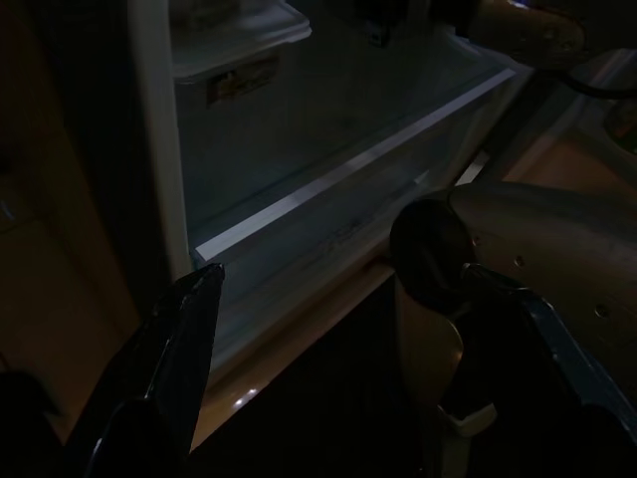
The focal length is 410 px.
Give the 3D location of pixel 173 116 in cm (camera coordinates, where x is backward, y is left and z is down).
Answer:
(-15.6, 5.8, -4.7)

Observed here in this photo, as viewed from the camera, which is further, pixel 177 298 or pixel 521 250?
pixel 521 250

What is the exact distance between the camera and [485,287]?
9.6cm

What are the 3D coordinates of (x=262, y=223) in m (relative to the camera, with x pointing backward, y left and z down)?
(-0.304, 0.047, -0.010)

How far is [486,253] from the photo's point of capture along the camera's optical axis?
273 mm

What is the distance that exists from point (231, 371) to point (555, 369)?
505 millimetres

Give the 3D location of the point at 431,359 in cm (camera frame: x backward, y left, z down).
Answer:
(-36.7, -9.7, 11.1)

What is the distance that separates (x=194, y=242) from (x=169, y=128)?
0.445 ft

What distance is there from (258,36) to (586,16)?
0.21m

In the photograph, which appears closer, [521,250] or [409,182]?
[521,250]

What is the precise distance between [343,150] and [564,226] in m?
0.21

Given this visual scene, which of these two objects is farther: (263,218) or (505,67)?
(505,67)

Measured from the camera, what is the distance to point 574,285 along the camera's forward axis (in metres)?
0.22

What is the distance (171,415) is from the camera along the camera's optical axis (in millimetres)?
69

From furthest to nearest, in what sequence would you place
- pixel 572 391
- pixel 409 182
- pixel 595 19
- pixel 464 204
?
pixel 409 182
pixel 464 204
pixel 595 19
pixel 572 391

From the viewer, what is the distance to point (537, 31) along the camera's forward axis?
218 mm

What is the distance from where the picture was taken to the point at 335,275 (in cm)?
55.4

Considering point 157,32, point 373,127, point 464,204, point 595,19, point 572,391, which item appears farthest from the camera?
point 373,127

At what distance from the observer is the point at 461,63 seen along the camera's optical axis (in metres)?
0.53

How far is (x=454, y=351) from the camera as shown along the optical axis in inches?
13.21

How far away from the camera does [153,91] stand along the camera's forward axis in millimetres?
143

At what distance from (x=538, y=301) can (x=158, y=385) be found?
0.241 feet

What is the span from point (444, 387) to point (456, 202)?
6.84 inches
